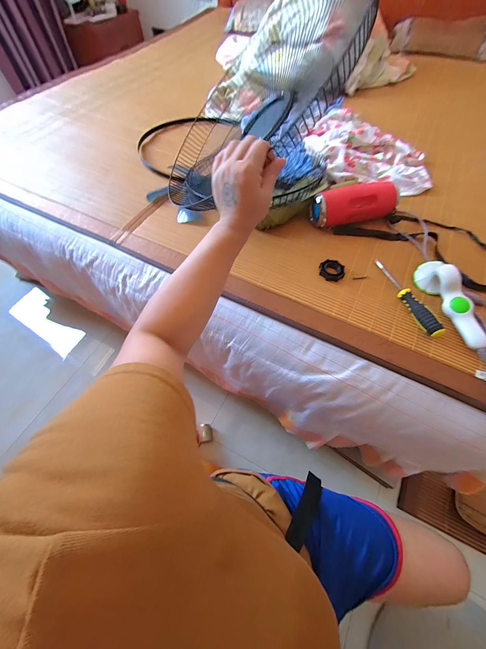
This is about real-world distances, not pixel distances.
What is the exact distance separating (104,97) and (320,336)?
125.5cm

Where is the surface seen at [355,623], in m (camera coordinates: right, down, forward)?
(0.295, 0.783, 0.667)

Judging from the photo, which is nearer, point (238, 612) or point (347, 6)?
point (238, 612)

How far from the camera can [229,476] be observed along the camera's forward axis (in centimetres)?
46.7

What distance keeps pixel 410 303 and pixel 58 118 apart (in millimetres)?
1250

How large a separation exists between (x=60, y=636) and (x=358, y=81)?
60.99 inches

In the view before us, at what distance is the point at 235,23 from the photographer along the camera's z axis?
138.1cm

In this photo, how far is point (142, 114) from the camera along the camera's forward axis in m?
0.957

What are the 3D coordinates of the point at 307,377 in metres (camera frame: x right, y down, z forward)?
(0.128, 0.106, 0.508)

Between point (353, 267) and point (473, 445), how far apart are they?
1.281 feet

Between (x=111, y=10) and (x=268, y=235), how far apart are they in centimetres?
227.6

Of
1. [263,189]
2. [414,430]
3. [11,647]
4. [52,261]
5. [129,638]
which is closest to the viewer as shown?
[11,647]

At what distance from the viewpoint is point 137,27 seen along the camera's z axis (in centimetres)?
174.2

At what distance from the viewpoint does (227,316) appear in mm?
537

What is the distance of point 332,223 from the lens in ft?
1.969

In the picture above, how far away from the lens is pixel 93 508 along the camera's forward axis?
0.122 m

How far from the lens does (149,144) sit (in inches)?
32.36

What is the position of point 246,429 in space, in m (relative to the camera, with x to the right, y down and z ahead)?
(0.014, 0.387, 0.934)

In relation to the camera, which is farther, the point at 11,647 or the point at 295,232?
the point at 295,232

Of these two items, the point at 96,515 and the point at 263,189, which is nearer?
the point at 96,515

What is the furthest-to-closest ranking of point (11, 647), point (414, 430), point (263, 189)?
1. point (414, 430)
2. point (263, 189)
3. point (11, 647)

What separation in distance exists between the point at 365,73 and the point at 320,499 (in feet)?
4.956

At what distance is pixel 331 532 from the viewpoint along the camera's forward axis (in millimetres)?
434
